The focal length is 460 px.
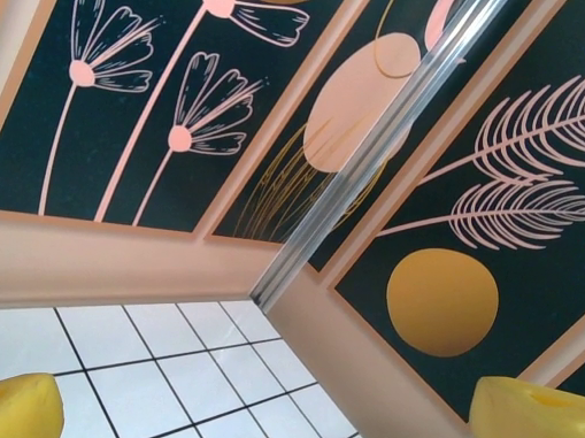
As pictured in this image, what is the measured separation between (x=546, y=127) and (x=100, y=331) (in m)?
0.696

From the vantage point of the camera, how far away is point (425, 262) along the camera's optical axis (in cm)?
78.2

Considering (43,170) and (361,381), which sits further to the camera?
(361,381)

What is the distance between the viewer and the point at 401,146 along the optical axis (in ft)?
2.706

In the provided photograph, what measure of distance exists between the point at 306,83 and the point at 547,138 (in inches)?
14.71

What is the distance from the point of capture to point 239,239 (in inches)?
30.39

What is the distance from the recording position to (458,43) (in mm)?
771

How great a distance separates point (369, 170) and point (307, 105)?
227 millimetres

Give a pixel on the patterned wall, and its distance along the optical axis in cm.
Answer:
(182,92), 50.3 cm

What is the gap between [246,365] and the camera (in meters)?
0.683

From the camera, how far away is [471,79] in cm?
77.1

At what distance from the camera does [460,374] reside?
0.733 meters

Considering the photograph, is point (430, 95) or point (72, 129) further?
point (430, 95)

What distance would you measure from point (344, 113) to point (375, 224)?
0.216 meters

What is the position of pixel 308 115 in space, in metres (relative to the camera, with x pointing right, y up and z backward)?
(0.023, 0.152, -0.680)

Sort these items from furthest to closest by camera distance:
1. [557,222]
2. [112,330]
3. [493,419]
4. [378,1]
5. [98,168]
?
[557,222] → [378,1] → [112,330] → [98,168] → [493,419]

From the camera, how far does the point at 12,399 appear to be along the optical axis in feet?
0.243

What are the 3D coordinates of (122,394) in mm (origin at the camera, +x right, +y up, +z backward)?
(-191, -198, -491)
